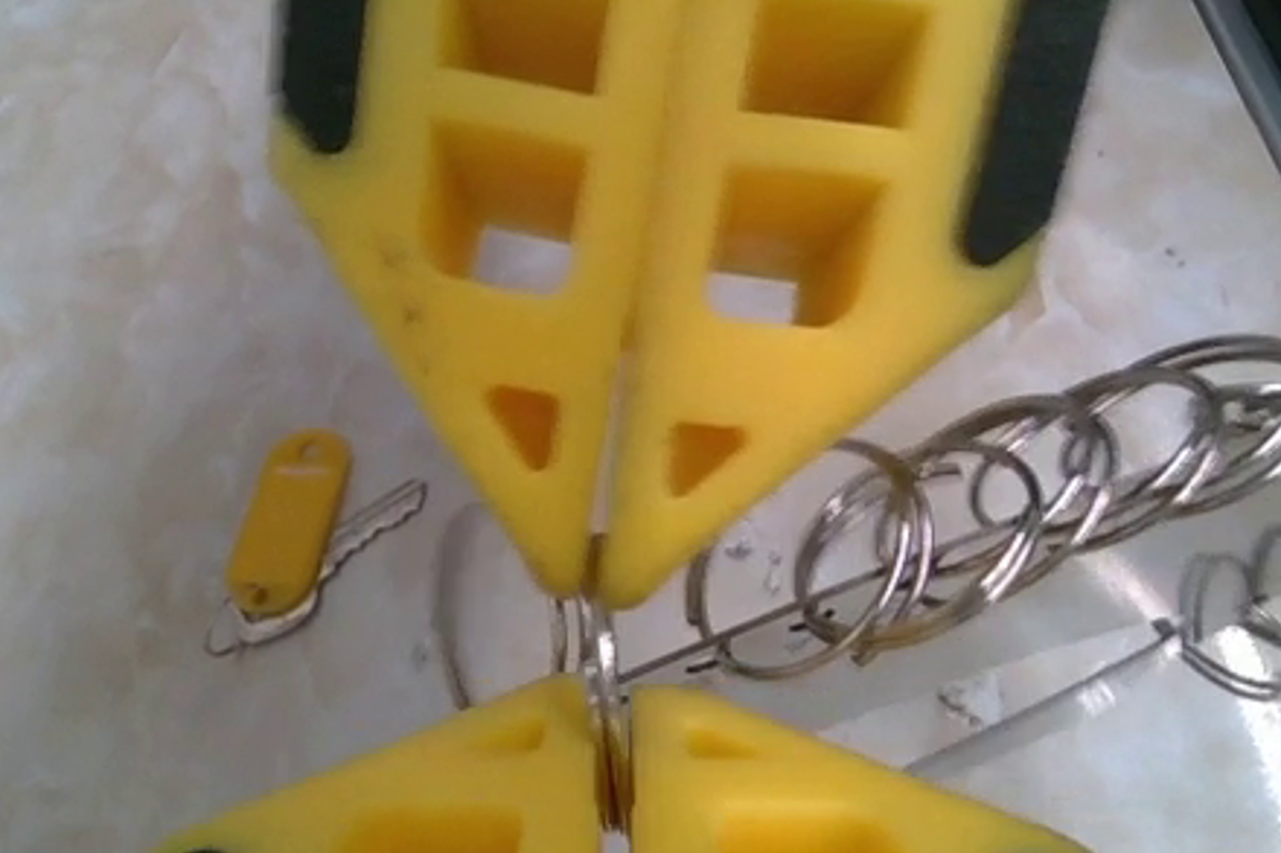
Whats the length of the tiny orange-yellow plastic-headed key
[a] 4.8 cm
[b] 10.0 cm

[a] 4.8 cm

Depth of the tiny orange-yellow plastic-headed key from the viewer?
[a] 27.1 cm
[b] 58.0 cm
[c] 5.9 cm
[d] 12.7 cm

[a] 27.1 cm

